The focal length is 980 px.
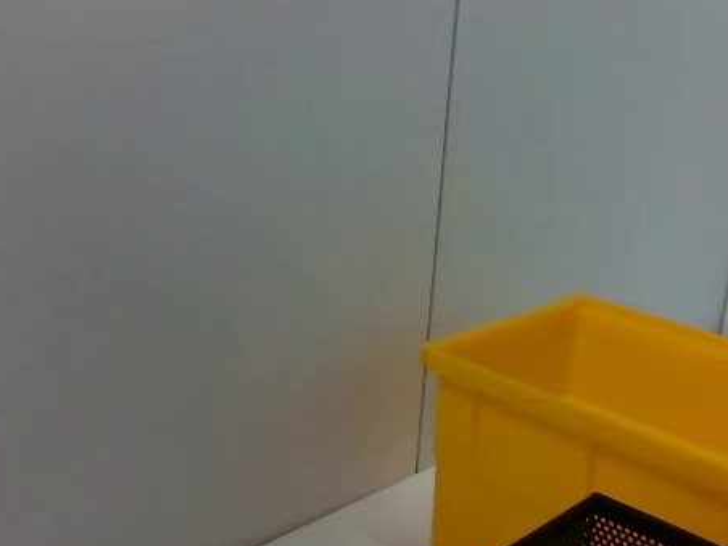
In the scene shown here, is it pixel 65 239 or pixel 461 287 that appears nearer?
pixel 65 239

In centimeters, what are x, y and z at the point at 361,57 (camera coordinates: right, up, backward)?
(-0.1, 10.7, -48.8)

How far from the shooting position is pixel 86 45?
37.7 cm

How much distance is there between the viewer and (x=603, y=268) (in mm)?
720

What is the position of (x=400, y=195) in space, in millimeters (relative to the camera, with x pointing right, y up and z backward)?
(20, 42, -536)

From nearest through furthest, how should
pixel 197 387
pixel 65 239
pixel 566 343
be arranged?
1. pixel 65 239
2. pixel 197 387
3. pixel 566 343

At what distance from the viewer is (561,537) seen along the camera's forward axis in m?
0.366

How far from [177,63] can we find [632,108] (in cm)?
38.5

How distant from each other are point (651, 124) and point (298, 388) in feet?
1.165

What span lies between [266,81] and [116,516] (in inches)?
8.33

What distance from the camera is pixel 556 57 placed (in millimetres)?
610

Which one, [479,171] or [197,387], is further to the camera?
[479,171]

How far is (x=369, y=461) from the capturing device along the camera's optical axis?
1.885 ft

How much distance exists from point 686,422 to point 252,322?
9.35 inches

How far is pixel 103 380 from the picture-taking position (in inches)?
16.61

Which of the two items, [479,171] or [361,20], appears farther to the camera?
[479,171]

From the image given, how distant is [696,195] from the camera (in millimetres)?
801

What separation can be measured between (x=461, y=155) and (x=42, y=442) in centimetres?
28.4

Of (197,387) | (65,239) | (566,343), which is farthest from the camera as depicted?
(566,343)

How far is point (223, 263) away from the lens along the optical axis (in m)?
0.455

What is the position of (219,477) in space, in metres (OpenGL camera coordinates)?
(-0.072, -0.103, -0.488)

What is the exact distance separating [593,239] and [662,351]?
0.577ft

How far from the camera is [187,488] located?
1.557ft
